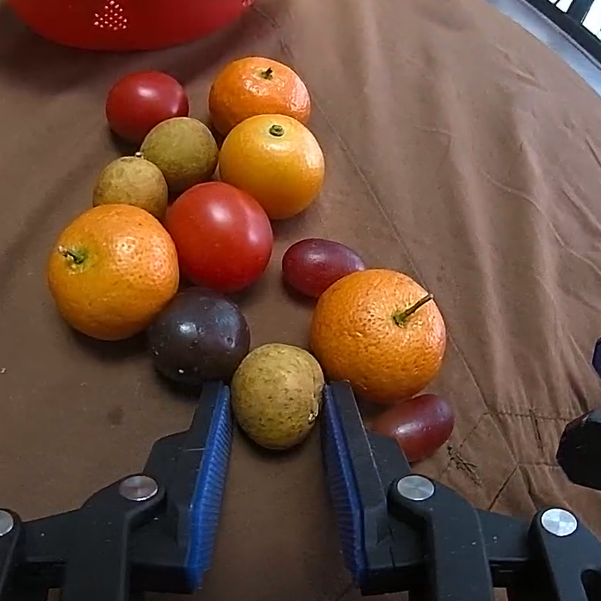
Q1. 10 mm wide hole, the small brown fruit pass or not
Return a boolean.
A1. False

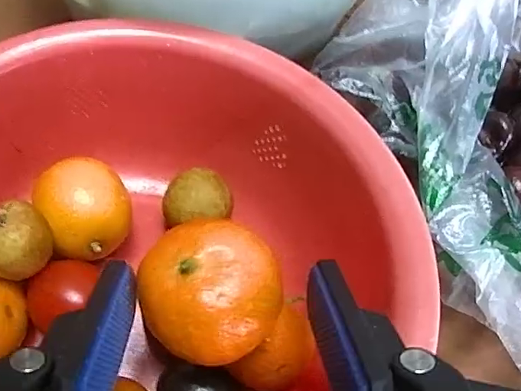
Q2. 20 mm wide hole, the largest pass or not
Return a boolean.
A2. False

